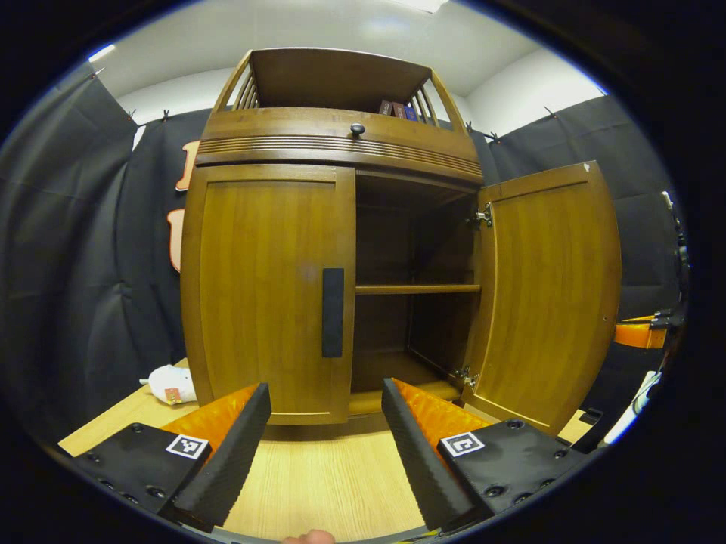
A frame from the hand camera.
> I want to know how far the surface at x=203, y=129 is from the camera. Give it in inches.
Looks like 31.3 inches.
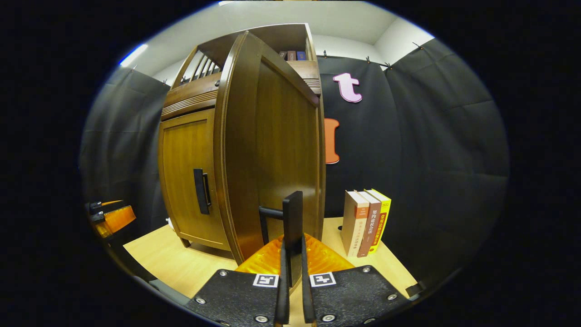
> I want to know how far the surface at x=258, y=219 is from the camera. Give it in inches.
Looks like 6.0 inches.
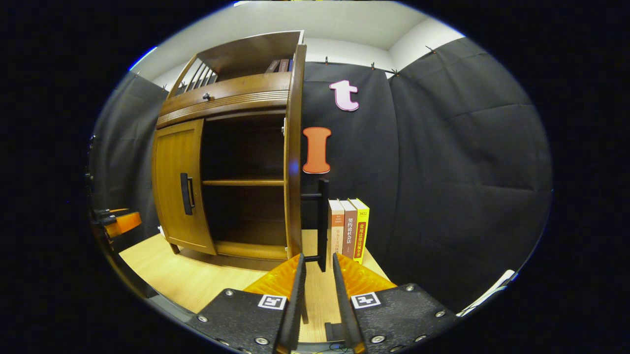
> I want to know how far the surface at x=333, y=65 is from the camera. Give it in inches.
Looks like 38.4 inches.
